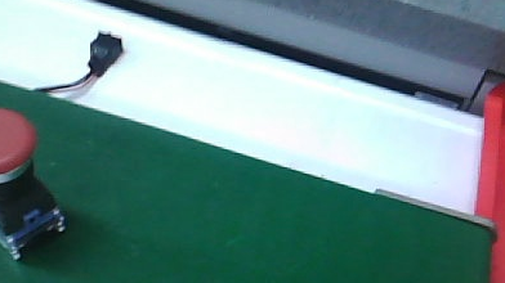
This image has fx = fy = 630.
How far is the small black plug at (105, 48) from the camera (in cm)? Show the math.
Real size ≈ 3.6 cm
Edges: (90, 68), (116, 36)
Size in pixels = √((116 − 90)² + (68 − 36)²) = 41 px
Distance from the camera = focal length × real size ÷ size in pixels = 630 × 3.6 ÷ 41 = 55.3 cm
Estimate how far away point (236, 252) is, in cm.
35.3
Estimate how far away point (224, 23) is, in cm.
55.7
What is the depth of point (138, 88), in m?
0.511
